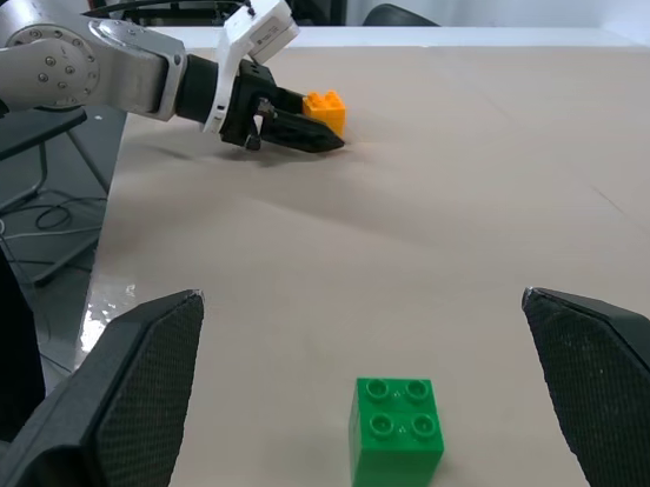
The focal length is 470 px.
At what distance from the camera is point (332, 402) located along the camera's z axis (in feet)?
0.739

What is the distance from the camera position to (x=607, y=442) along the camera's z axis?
73 mm

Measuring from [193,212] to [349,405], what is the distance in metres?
0.193

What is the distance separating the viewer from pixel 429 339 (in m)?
0.258

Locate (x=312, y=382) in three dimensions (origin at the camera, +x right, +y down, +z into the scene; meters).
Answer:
(-0.006, 0.071, 0.233)

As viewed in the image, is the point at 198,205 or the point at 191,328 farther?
the point at 198,205

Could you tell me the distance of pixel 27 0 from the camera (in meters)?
0.298

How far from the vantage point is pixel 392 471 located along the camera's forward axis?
181 millimetres

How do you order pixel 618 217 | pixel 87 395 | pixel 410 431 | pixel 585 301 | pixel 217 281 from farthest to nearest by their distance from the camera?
pixel 618 217, pixel 217 281, pixel 410 431, pixel 585 301, pixel 87 395

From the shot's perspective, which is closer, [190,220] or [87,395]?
[87,395]

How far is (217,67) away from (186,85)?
0.028 meters

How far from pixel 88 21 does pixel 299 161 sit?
0.186 metres

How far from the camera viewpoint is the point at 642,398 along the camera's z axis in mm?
66

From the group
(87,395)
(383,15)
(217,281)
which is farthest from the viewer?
(383,15)

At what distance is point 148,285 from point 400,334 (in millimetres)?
156

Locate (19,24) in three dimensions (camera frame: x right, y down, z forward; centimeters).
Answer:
(-19.0, -13.6, 28.6)

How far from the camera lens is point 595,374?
3.02 inches

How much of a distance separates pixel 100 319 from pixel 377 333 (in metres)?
0.158

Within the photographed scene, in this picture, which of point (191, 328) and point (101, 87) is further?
point (101, 87)

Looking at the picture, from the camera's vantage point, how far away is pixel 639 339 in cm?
7.2

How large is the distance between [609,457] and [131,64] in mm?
350

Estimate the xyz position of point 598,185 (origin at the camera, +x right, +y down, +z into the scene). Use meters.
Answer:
(0.242, -0.051, 0.410)

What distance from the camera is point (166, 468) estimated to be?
0.076m
